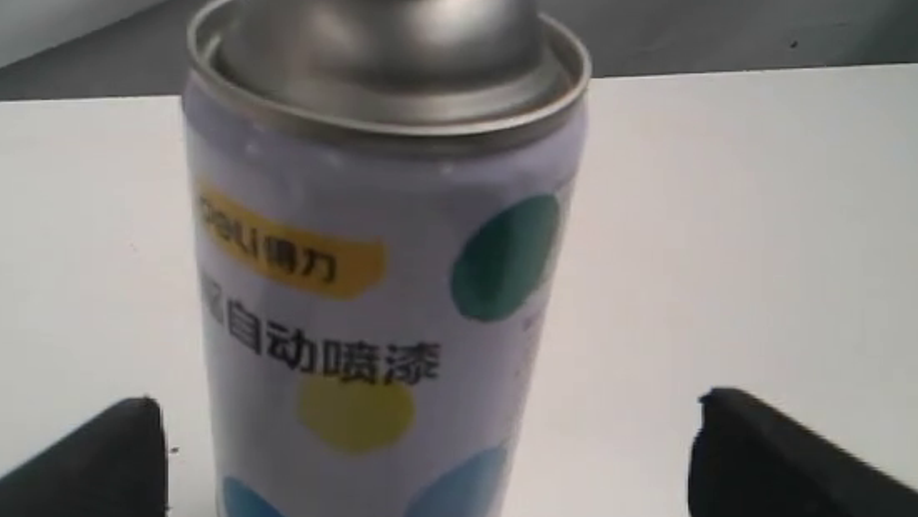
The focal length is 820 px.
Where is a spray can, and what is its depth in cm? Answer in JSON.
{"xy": [384, 105], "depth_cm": 10.0}
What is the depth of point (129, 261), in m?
0.283
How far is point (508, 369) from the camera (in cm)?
12.9
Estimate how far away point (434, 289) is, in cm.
10.9
